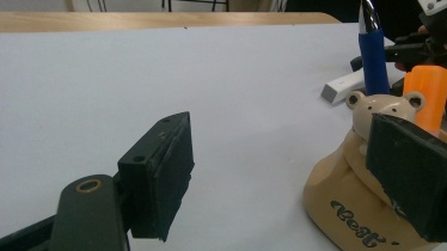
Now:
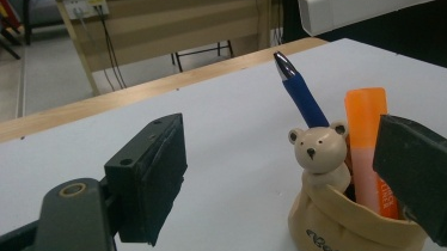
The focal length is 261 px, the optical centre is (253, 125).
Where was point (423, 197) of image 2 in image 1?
on the gripper
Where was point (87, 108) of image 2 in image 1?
[75, 22]
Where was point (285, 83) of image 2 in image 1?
[361, 36]
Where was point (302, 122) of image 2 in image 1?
[316, 94]
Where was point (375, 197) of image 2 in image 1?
hidden
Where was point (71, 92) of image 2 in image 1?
[38, 7]
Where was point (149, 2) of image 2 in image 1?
out of view
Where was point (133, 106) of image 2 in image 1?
[133, 33]
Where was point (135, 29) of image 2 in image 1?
out of view
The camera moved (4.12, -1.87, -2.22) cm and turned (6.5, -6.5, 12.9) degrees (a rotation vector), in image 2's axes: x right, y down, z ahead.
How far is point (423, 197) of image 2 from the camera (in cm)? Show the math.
In image 1: it moves with the camera, so can't triangulate
Estimated depth ≈ 6.7 cm
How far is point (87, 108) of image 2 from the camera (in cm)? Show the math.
In image 1: (75, 22)
Lens distortion: small
Without the rotation = (75, 22) rotated by (-6.5, 6.5, -12.9) degrees = (106, 95)
Disparity in x = 106 - 87 = 19 px
Pixels from centre = 106 - 253 = -147 px
Depth = (focal length · move right - pixels from centre · move ahead) / disparity = (261 · 4.12 - (-147) · (-2.22)) / 19 = (1075.32 - 326.34) / 19 = 748.98 / 19 = 39.4 cm
